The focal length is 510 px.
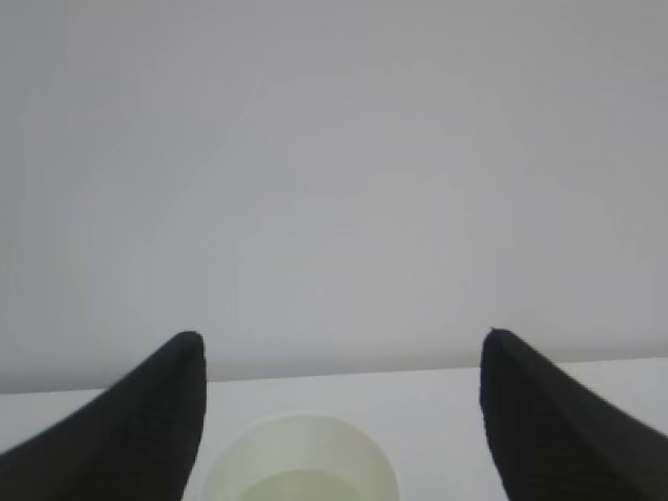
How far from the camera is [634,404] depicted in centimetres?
42.8

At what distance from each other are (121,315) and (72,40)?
212mm

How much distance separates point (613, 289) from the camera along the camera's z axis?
47.9 centimetres

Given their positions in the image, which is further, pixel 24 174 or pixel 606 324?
pixel 606 324

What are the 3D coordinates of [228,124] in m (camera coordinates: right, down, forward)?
(-0.077, -0.079, 0.373)

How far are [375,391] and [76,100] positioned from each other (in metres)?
0.316

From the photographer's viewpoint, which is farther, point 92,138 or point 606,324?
point 606,324

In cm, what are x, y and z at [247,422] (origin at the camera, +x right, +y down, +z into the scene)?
(-6.6, 14.5, 39.5)

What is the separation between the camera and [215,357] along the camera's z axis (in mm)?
451

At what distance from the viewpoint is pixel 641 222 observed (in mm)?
453

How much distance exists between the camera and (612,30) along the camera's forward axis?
14.97 inches

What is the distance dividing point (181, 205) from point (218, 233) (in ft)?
0.118

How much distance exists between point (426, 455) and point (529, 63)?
0.968 ft

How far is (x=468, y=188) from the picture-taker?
1.371ft

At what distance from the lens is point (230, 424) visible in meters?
0.393

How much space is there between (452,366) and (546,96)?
0.255 metres

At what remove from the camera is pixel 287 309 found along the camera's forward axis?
0.442 meters

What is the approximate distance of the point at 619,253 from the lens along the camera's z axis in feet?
1.519

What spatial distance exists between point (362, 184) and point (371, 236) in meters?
0.046

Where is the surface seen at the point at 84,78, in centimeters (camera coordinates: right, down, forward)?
(-16.9, -10.4, 34.9)
